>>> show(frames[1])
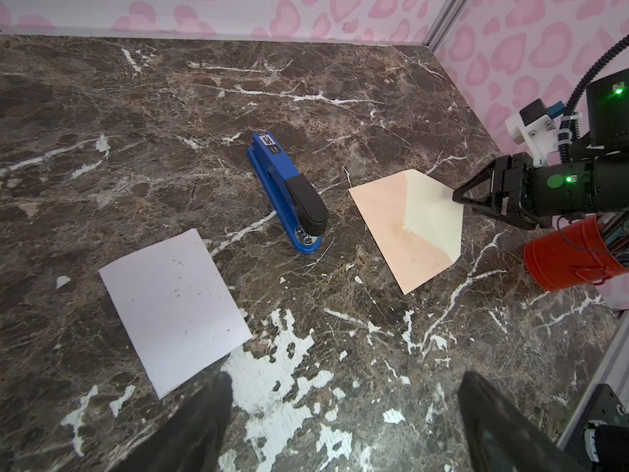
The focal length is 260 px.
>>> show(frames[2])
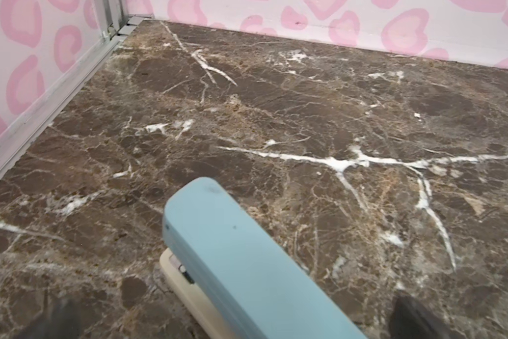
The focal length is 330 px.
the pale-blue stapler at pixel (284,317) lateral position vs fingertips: Right by 2 cm
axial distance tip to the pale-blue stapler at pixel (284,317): 3 cm
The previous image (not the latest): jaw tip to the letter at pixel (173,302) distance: 22 cm
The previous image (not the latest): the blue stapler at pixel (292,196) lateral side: Left
